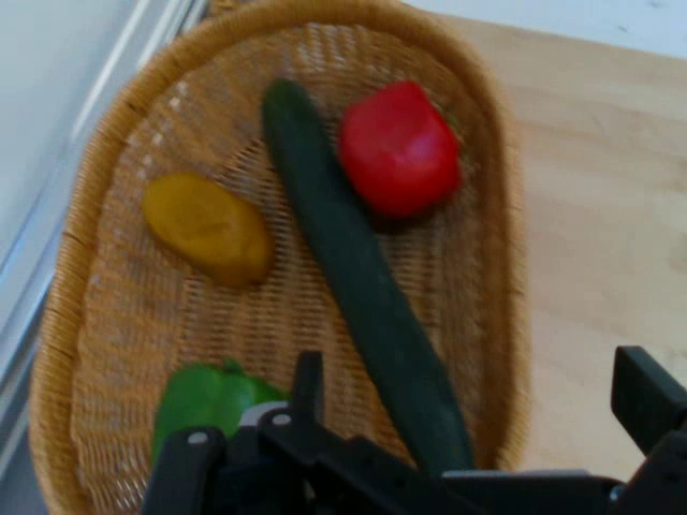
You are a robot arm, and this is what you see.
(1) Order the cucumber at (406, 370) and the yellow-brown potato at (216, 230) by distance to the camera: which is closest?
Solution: the cucumber
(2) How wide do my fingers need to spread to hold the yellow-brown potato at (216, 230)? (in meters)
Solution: 0.048 m
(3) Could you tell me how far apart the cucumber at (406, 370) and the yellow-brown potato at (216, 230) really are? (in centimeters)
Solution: 13.9 cm
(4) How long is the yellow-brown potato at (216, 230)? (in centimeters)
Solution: 9.0 cm
